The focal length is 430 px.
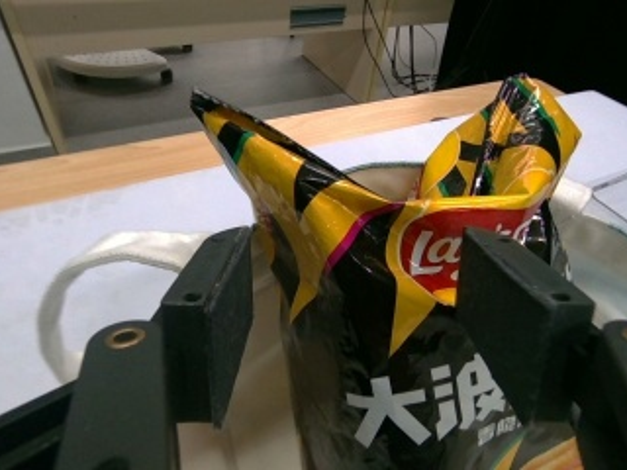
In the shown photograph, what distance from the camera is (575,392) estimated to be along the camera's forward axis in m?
0.070

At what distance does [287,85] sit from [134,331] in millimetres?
1904

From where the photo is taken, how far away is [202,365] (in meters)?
0.070

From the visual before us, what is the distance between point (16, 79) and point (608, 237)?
1.385 metres

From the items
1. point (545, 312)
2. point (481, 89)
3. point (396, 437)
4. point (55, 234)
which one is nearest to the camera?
point (545, 312)

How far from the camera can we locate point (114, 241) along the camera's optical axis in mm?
148

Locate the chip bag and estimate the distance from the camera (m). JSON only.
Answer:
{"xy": [406, 294], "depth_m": 0.097}

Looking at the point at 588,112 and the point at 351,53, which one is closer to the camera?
the point at 588,112

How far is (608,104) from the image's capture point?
0.567 meters

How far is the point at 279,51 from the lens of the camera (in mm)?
2106

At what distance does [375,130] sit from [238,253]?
1.412 feet

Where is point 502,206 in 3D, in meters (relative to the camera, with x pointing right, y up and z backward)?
(0.049, 0.007, -0.111)

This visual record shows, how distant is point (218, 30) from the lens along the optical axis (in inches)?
52.23

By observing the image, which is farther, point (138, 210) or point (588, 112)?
point (588, 112)

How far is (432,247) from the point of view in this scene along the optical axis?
0.345 feet

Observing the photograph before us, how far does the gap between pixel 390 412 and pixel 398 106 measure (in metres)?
0.478

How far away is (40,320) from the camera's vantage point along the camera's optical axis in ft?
0.510

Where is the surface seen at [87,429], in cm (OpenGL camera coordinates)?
(-2.7, -2.4, -5.1)
